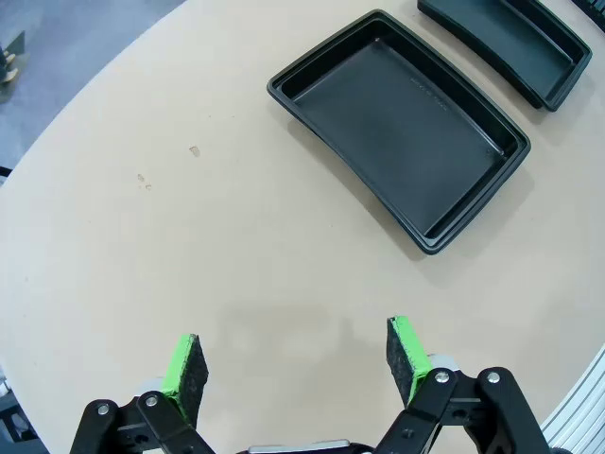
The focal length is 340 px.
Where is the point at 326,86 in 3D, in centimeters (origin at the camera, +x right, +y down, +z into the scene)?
(2.2, -13.1, 28.9)

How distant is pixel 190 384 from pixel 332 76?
27.5cm

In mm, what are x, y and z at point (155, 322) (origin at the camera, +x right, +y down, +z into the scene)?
(-125, 77, 268)

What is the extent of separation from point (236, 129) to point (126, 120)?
0.125m

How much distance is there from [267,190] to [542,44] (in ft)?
1.173

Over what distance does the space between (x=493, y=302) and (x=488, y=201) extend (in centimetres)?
8.5

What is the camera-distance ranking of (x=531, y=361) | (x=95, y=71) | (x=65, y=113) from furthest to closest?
1. (x=95, y=71)
2. (x=65, y=113)
3. (x=531, y=361)

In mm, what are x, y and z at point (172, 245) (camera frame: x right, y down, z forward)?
(-111, 12, 278)

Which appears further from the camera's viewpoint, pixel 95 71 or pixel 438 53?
pixel 95 71

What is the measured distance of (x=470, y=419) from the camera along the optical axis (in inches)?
3.40

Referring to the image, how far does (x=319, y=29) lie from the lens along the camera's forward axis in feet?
1.000

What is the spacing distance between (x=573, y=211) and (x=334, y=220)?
0.234 metres

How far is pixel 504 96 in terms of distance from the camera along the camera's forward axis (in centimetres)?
27.7

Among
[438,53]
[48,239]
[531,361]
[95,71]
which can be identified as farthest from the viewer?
[95,71]

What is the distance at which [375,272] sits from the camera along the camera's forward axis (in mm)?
261

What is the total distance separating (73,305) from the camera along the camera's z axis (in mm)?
277

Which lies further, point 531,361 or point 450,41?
point 450,41

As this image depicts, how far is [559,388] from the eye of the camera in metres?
0.226

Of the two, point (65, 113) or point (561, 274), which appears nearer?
point (561, 274)

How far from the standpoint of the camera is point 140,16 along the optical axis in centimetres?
143.9

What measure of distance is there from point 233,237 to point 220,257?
0.064 feet

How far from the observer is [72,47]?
1464 millimetres

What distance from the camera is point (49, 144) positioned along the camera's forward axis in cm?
31.3
